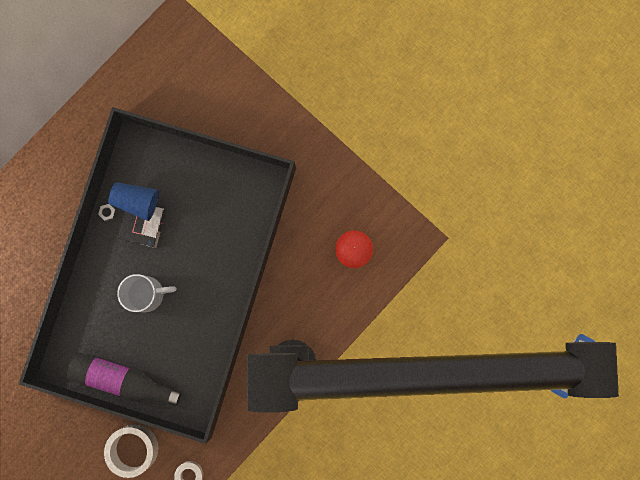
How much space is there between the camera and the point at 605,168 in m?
2.411

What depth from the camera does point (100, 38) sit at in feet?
5.321

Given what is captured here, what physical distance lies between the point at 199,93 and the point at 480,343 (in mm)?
1188

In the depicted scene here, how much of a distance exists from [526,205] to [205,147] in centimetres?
114.5

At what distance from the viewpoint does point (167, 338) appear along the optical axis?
164.8cm

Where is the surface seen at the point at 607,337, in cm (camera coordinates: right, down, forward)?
(87.3, 29.6, 235.9)

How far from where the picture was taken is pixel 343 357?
236.9cm

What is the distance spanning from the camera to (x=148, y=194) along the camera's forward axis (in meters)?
1.587

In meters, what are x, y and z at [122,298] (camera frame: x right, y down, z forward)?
(-0.407, 0.121, 1.601)

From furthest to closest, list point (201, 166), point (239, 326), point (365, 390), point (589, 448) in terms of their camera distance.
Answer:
1. point (589, 448)
2. point (201, 166)
3. point (239, 326)
4. point (365, 390)

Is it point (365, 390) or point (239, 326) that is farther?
point (239, 326)

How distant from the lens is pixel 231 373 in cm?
163.3

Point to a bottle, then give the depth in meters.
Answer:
[118,380], 1.582 meters

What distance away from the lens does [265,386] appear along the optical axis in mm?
1145

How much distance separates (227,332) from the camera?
164.7 centimetres

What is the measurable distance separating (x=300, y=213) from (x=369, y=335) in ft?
2.650

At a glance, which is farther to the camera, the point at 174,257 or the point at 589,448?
the point at 589,448

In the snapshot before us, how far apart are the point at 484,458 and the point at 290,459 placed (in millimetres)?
583
